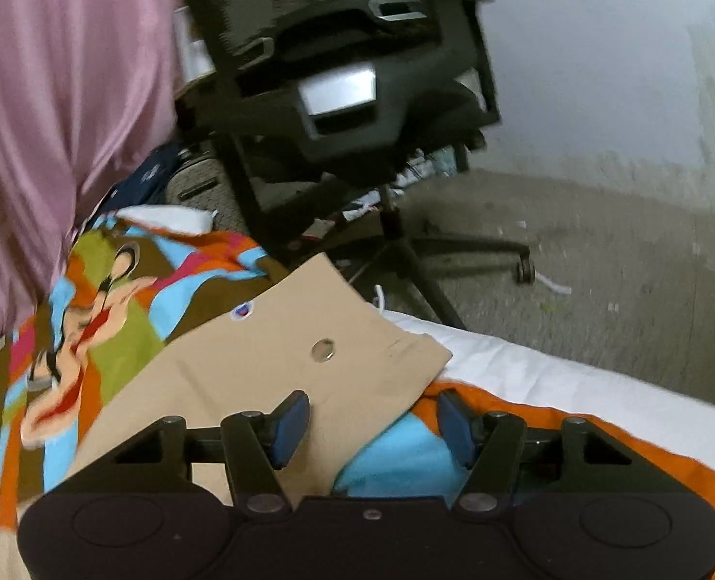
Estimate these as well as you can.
<question>the camera and point (x=136, y=194) more than 60 centimetres apart?</question>
<answer>yes</answer>
<question>By what amount is point (x=478, y=307) deeper than the black office chair @ (x=348, y=89)?</question>
<answer>49.1 centimetres</answer>
<question>For this image, determine the depth of point (x=84, y=271).</question>
<answer>55.6 centimetres</answer>
<question>depth from camera for point (x=500, y=297)</question>
<answer>99.2 centimetres</answer>
<question>From where this photo was taken, how far away is point (x=552, y=65)?</question>
<answer>101.7 centimetres</answer>
<question>depth of point (x=588, y=254)</question>
<answer>100.3 centimetres</answer>
<question>What's the range from the camera to point (x=302, y=95)?</question>
<answer>51.7 centimetres</answer>
